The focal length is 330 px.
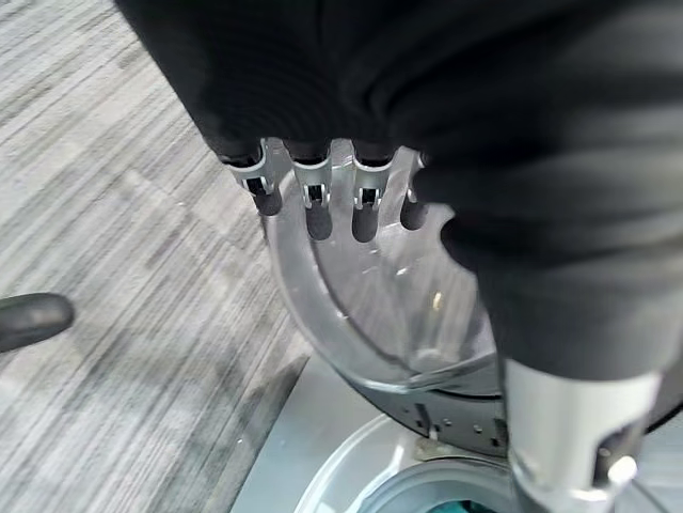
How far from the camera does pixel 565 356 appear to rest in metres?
0.063

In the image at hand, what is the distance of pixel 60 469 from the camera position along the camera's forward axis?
422 mm

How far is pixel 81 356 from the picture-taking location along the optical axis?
0.449 metres

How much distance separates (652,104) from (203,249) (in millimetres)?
594

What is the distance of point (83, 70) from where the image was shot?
1.615 feet

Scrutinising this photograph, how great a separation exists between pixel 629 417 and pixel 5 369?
0.589 m

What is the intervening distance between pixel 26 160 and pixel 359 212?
529 mm

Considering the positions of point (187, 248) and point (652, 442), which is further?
point (187, 248)

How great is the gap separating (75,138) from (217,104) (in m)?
0.559

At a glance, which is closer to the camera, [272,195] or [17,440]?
[272,195]

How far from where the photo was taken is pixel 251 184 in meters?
0.141

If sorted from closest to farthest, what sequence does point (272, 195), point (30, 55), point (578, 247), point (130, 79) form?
1. point (578, 247)
2. point (272, 195)
3. point (30, 55)
4. point (130, 79)

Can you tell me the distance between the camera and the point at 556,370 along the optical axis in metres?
0.066

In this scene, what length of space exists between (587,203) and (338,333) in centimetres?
31.9

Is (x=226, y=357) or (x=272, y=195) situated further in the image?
(x=226, y=357)

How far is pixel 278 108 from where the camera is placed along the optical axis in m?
0.078

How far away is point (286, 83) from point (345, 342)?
304mm

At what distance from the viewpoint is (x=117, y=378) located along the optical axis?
47.0 centimetres

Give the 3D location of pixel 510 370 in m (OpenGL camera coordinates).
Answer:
(0.037, -0.022, -0.076)

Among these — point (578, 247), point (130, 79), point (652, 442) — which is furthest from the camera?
point (130, 79)

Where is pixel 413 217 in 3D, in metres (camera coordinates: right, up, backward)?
(0.030, 0.027, -0.152)

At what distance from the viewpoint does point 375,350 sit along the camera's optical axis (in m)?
0.343

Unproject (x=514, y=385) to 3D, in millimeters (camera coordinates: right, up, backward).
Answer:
(39, -25, -77)
